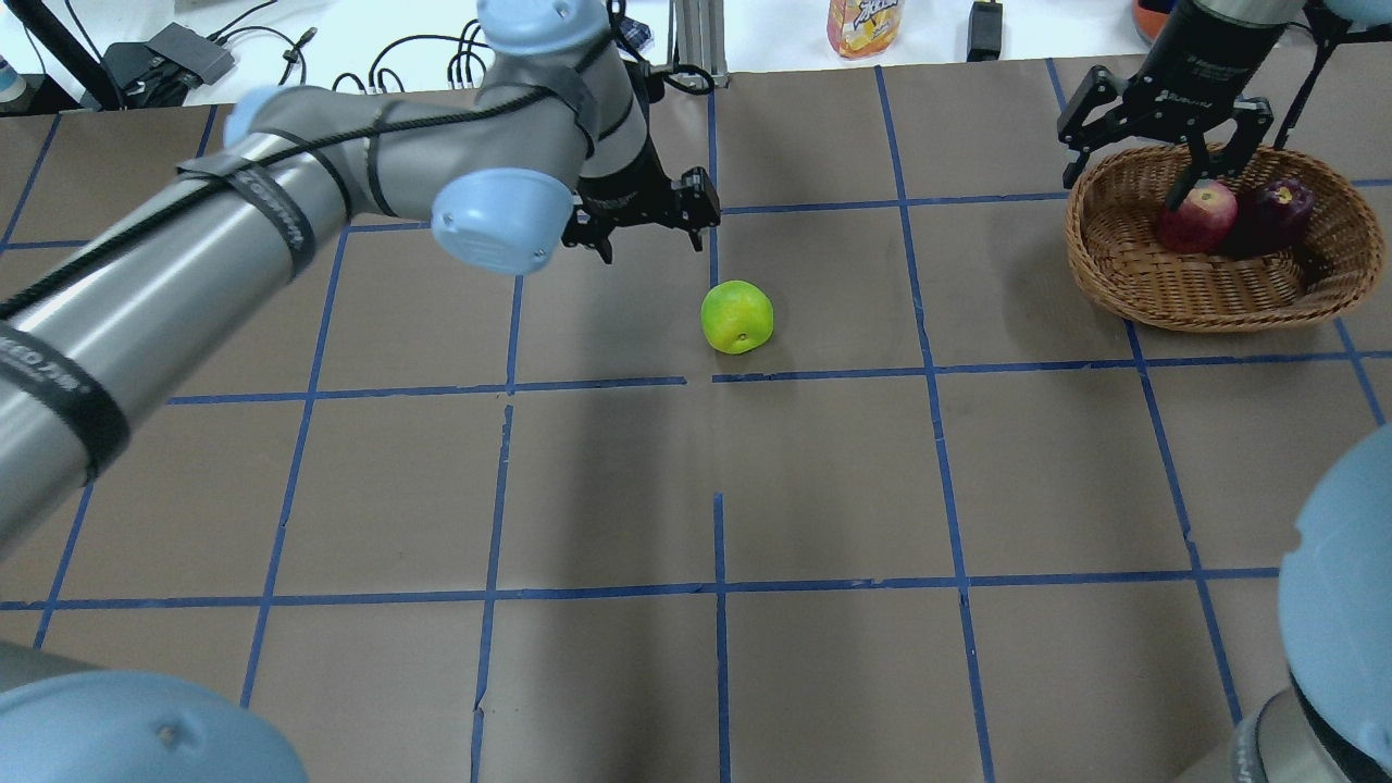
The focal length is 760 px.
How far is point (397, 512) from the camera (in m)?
0.84
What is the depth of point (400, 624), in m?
0.79
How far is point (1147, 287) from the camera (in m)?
0.88
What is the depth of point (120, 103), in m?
1.15
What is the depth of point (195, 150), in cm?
108.4
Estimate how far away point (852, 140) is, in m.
1.01
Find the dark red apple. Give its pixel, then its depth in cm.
(1274, 220), 83.4 cm
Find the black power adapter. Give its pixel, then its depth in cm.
(984, 16), 118.4 cm
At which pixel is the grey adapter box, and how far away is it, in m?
(206, 58), 1.231 m
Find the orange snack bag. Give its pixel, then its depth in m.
(856, 28), 1.139 m
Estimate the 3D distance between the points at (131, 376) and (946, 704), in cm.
69.9
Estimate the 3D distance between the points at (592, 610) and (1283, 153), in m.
0.95
